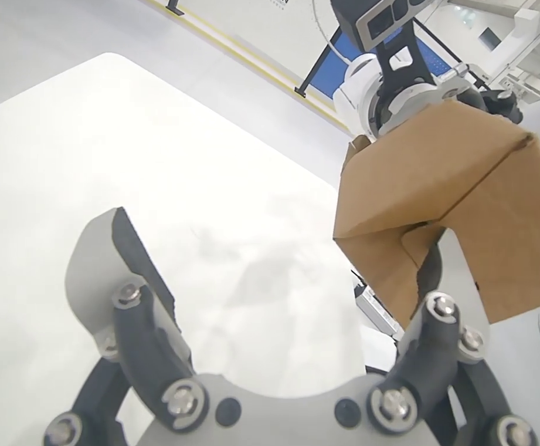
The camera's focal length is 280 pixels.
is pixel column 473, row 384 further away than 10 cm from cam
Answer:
no
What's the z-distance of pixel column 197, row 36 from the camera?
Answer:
2.507 m
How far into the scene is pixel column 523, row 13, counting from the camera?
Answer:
3.792 m
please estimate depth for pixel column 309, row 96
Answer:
3.023 m
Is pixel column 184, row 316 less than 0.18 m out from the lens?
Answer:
no
